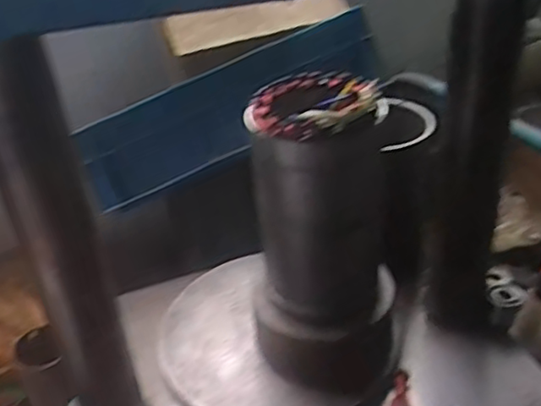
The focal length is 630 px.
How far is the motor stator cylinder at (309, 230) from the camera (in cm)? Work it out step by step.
Opposite edges: (311, 72), (327, 392)
Physical span ≈ 30.6 cm
Apparent span = √((327 - 311)² + (392 - 72)²) = 320 px
Depth = focal length · physical span / apparent span = 630 · 30.6 / 320 = 60.2 cm
